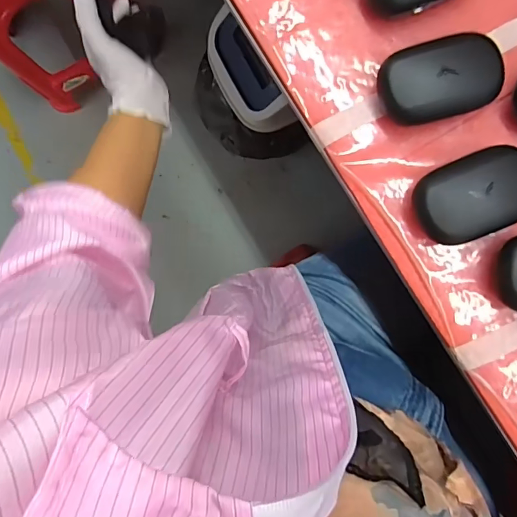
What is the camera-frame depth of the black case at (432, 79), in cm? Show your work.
Edge pixels: (378, 95), (503, 63)
Physical span across the line of sight ≈ 9.7 cm
Apparent span = √((503 - 378)² + (95 - 63)²) = 129 px
Focal length ≈ 430 px
Distance = focal length · physical span / apparent span = 430 · 9.7 / 129 = 32.3 cm
